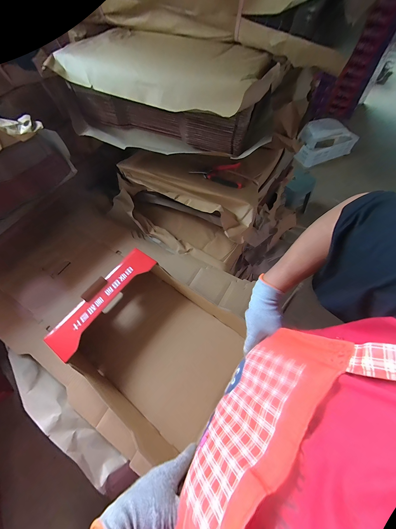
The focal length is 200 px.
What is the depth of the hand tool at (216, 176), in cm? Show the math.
Opposite edges: (189, 172), (240, 164)
Real size across the line of sight ≈ 16.6 cm
Apparent size = √((240 - 189)² + (172 - 164)²) = 52 px
Distance from the camera = focal length × real size / apparent size = 200 × 16.6 / 52 = 63.8 cm
